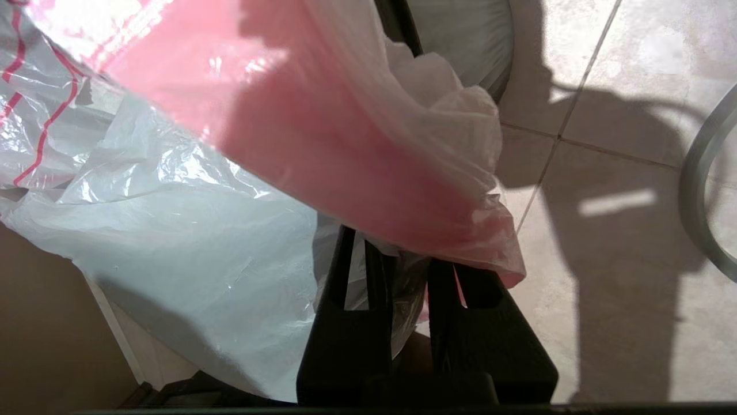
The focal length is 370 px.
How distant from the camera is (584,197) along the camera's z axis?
355 mm

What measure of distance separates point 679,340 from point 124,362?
3.539 feet

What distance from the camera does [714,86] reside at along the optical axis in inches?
10.96

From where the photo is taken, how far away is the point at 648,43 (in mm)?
282

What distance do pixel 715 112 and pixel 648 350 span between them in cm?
26.1

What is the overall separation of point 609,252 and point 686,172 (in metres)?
0.10

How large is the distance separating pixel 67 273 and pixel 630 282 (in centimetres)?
95.0

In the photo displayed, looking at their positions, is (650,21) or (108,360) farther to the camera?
(108,360)

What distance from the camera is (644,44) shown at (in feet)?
0.93

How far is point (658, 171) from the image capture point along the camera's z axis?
0.32 m

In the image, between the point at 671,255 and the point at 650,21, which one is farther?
the point at 671,255

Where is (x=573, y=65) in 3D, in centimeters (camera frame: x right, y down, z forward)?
(17.6, -12.3, 30.9)

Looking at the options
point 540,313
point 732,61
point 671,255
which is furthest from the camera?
point 540,313

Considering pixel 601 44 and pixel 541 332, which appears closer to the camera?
pixel 601 44

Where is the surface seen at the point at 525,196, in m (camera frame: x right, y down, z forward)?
(0.163, -0.015, 0.377)

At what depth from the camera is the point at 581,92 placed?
315mm

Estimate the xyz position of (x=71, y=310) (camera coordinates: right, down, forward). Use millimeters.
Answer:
(-614, 207, 766)

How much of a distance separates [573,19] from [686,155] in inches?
5.90

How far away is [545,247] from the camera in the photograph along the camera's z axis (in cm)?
39.3

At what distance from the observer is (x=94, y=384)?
0.84 metres

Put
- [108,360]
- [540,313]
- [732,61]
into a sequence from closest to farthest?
[732,61] → [540,313] → [108,360]

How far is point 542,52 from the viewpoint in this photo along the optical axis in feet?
1.03

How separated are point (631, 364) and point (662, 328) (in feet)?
0.20
